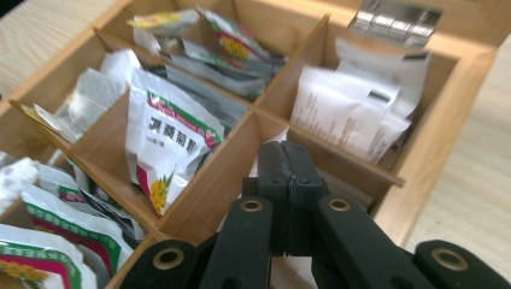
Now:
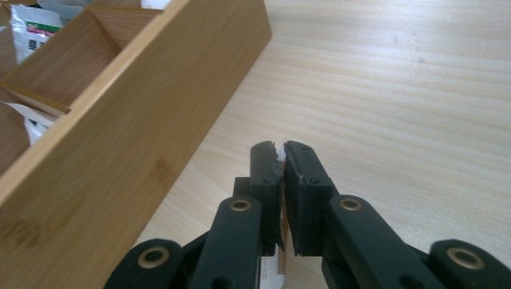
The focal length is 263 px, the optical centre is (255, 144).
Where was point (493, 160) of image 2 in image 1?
out of view
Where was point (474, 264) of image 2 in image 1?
on the gripper
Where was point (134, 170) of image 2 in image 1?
out of view
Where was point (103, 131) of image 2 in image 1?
out of view
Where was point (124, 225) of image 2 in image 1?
out of view
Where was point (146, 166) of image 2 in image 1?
out of view
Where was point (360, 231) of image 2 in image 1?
on the gripper
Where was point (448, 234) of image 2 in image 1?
out of view
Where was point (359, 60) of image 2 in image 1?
out of view
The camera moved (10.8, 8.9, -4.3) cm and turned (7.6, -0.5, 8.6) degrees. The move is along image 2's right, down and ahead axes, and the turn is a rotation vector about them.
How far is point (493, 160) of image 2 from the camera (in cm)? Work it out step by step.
In image 1: out of view, so can't triangulate
Depth by eye ≈ 12.8 cm
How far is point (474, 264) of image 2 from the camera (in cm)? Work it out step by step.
In image 1: it moves with the camera, so can't triangulate
Depth by eye ≈ 5.2 cm
